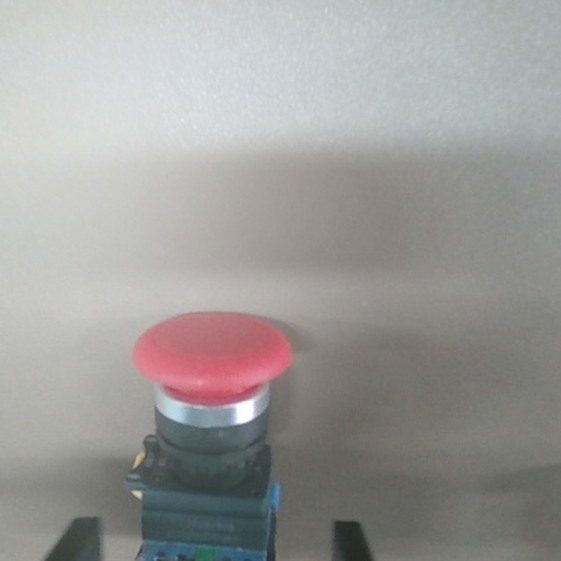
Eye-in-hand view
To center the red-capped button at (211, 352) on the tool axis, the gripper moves one millimetre left and fifty-eight millimetres up.
